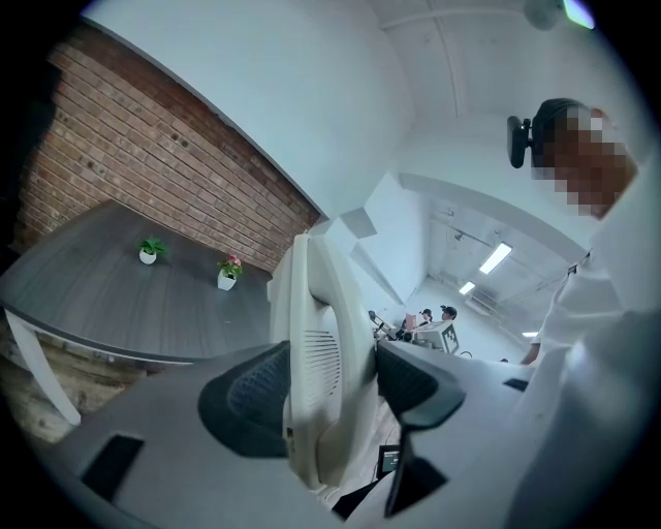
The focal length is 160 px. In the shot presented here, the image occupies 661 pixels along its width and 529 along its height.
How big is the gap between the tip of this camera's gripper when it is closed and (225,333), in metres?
0.517

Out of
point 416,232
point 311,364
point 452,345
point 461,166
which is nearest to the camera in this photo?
point 311,364

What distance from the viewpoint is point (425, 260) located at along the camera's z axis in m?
4.181

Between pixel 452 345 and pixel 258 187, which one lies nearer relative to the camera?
pixel 452 345

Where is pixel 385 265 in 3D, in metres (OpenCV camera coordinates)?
(0.876, -0.027, 2.405)

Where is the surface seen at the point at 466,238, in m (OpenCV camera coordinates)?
(2.677, -0.566, 2.492)

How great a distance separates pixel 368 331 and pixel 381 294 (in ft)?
11.896

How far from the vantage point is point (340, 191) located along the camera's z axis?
117.9 cm

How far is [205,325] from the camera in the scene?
1.317 feet

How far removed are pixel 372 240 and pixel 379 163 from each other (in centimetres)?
86.3

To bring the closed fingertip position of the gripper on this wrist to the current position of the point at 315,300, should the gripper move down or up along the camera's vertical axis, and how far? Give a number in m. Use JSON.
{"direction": "up", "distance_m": 0.031}

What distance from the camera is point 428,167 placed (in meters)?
1.056

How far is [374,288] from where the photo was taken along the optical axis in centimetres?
300.5

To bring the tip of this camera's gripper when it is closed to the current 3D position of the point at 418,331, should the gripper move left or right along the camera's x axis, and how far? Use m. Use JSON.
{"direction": "right", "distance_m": 0.166}

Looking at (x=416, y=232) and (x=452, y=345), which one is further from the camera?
(x=416, y=232)

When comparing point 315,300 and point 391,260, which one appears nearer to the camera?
point 315,300

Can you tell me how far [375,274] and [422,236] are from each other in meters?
1.498

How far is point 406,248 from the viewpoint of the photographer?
2.700m

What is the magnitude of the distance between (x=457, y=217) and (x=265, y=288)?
3.140 metres

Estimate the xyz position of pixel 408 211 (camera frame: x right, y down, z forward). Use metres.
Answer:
(1.159, -0.828, 2.118)

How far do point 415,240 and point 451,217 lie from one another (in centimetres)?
80.6

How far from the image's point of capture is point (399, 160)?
1216 mm

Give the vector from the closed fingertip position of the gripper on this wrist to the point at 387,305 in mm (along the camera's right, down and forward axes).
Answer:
(1630, 1056, 4153)

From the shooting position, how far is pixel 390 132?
45.78 inches

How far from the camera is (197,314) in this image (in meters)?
0.413

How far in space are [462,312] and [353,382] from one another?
20.852 feet

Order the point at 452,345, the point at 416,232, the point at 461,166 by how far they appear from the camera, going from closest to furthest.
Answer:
the point at 452,345 → the point at 461,166 → the point at 416,232
